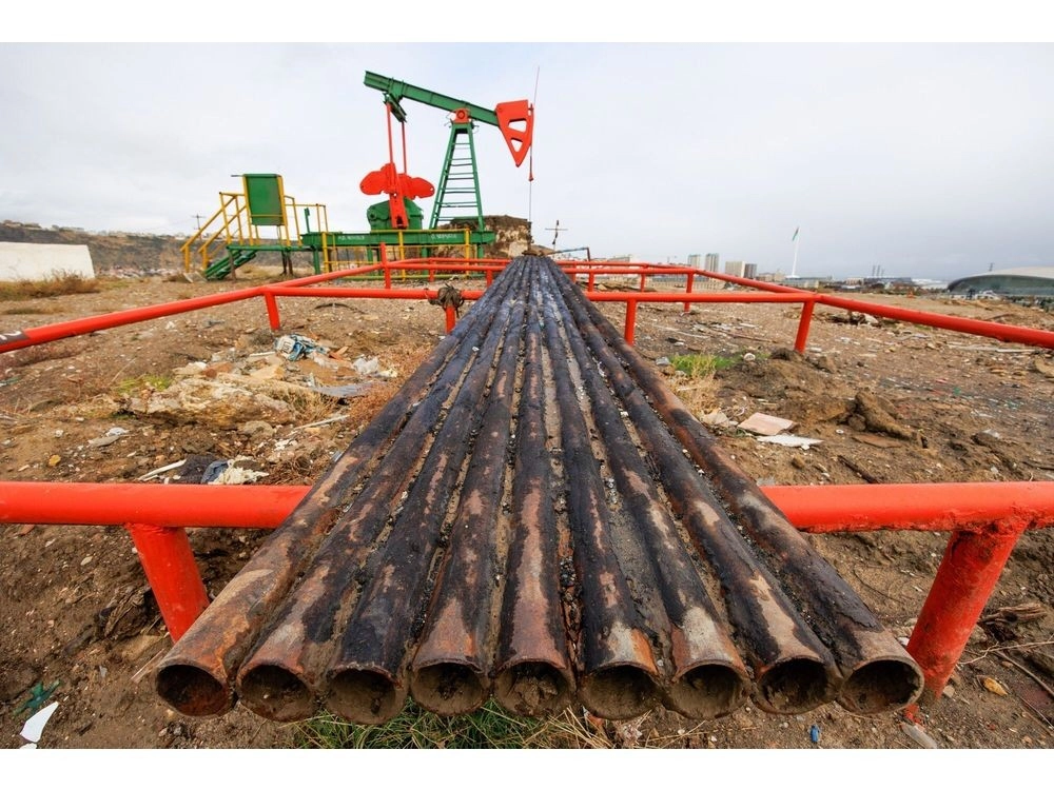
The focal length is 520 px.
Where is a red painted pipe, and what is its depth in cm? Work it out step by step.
Location: (698, 297)
Edge pixels: (586, 295), (814, 297)
Size in pixels = √((814 - 586)² + (297 - 295)²) = 228 px
True size ≈ 133.9 cm
Depth = focal length · true size / size in pixels = 520 · 133.9 / 228 = 305.4 cm
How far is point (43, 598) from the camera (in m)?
1.462
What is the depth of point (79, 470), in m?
1.934
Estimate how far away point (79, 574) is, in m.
1.517
